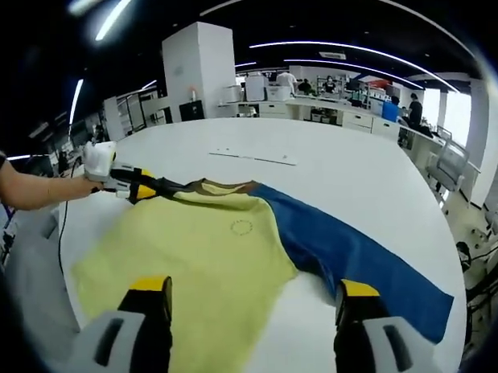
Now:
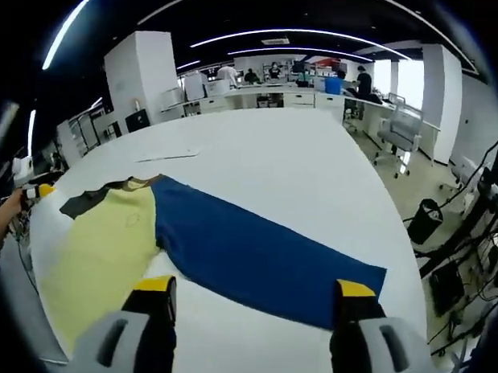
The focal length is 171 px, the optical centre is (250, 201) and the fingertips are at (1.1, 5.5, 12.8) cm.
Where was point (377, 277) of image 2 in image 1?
[446, 304]
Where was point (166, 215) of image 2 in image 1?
[292, 231]
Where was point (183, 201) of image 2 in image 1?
[303, 216]
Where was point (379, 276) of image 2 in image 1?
[448, 303]
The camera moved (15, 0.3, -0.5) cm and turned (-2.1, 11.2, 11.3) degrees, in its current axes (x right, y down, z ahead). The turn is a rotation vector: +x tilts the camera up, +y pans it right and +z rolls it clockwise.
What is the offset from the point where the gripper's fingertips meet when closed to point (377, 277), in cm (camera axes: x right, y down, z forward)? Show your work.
In image 1: (446, 304)
Lens distortion: too large to triangulate
Depth by eye ≈ 13.9 cm
Right of the camera ≈ 14.4 cm
Down from the camera ≈ 8.7 cm
Offset = (right, down, depth) - fingertips = (14.4, 8.7, 13.9) - (1.1, 5.5, 12.8) = (13.3, 3.2, 1.1) cm
Would closing now pinch that exact spot? no
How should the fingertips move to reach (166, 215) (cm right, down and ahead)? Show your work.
In image 1: (292, 231)
Lens distortion: too large to triangulate
Depth by eye ≈ 24.6 cm
Right of the camera ≈ -13.3 cm
Down from the camera ≈ 2.3 cm
Offset = (right, down, depth) - fingertips = (-13.3, 2.3, 24.6) - (1.1, 5.5, 12.8) = (-14.4, -3.2, 11.8) cm
Would closing now pinch that exact spot? no
